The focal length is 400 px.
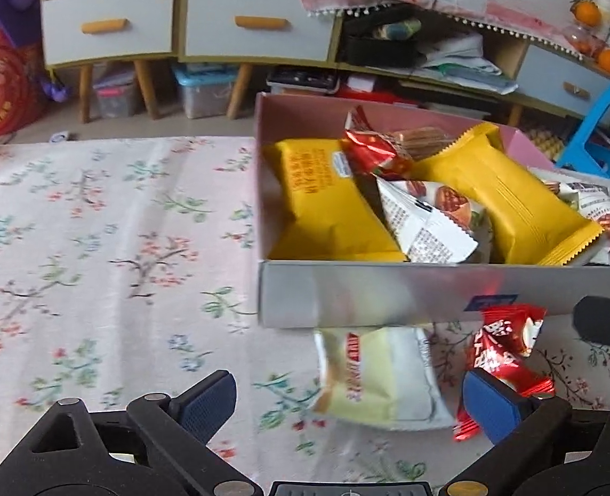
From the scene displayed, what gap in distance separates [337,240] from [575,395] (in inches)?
6.48

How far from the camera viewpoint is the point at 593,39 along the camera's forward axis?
3.262ft

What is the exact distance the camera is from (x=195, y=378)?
0.583ft

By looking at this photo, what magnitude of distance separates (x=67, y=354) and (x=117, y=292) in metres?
0.05

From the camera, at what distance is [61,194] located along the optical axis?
26.6 centimetres

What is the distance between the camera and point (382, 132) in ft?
1.09

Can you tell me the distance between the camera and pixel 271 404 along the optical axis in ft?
0.56

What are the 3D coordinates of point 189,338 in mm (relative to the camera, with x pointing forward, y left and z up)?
(194, 60, -45)

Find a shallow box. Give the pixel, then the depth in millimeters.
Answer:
(405, 292), 187 millimeters

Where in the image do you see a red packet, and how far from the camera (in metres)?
(504, 343), 0.166 metres

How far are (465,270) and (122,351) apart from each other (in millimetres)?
175

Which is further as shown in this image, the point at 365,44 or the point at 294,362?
the point at 365,44

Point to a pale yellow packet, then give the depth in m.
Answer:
[378, 380], 0.158 m

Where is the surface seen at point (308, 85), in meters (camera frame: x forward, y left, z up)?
(0.969, -0.002, 0.418)

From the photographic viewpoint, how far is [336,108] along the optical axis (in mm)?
318

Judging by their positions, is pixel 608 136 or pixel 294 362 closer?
pixel 294 362

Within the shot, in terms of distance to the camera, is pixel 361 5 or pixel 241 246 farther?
pixel 361 5

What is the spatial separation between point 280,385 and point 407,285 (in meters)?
0.08

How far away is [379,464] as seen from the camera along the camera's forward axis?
0.15 m

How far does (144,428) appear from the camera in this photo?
0.258ft

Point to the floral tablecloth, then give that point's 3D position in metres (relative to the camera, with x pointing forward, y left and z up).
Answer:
(85,257), at (0.225, 0.139, -0.004)
